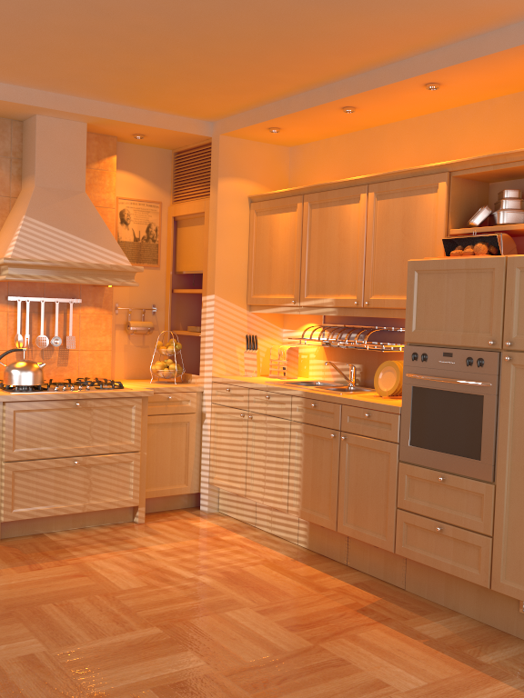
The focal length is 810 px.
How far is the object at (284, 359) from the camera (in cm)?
557.4
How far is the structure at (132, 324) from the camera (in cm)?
591.8
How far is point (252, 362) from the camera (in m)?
5.576
